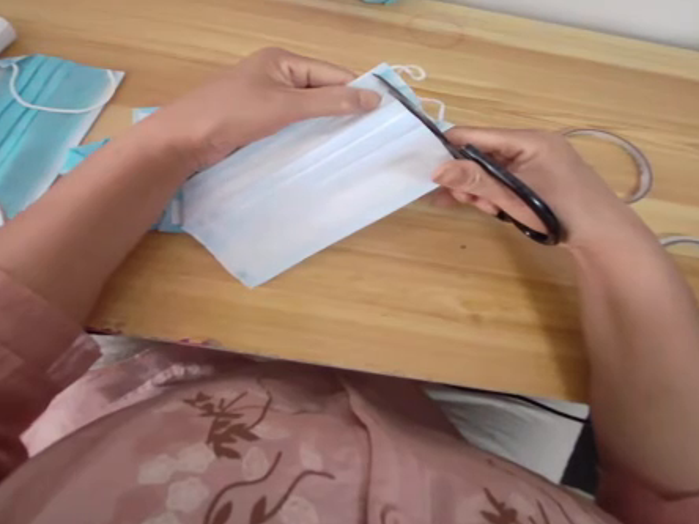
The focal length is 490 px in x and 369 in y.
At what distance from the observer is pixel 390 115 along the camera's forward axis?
0.826ft

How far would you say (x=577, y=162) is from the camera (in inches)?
10.30

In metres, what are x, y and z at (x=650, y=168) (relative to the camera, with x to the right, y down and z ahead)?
(0.232, -0.095, 0.389)

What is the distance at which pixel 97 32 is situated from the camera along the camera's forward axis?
308 millimetres

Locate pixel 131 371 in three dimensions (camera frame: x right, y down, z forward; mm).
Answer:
(-188, 119, 468)

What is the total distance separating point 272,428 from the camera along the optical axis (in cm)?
25.4

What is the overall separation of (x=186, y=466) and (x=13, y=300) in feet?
0.386

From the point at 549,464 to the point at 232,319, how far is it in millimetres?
387

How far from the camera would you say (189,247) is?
0.310 metres

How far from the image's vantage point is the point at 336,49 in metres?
0.349

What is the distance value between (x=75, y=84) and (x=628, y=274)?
0.373 metres

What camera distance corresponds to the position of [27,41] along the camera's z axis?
30.1cm

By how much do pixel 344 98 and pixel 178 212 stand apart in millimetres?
140

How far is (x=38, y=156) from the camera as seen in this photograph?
0.295 metres

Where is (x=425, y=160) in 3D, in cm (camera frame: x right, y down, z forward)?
(4.3, -7.4, 27.2)

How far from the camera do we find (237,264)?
308 mm
